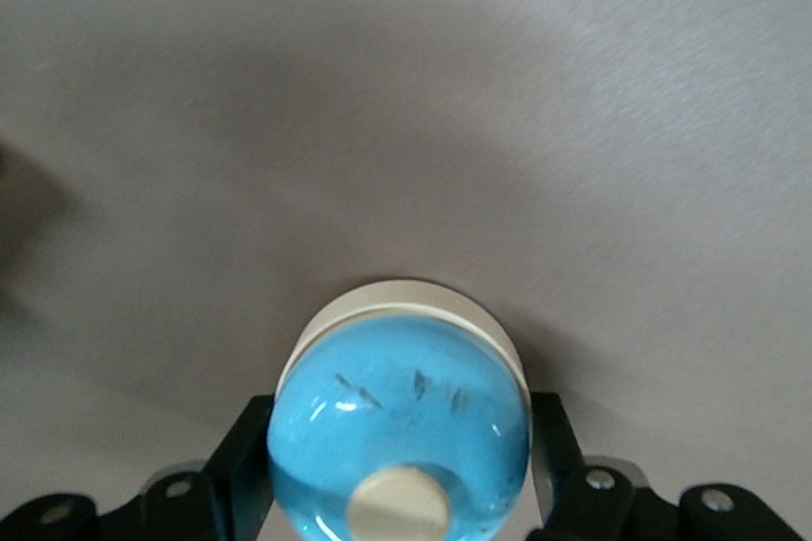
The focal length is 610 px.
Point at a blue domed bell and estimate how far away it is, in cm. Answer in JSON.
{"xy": [402, 440], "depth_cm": 11.6}
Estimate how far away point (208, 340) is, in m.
0.150
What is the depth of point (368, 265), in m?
0.146
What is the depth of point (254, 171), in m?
0.141
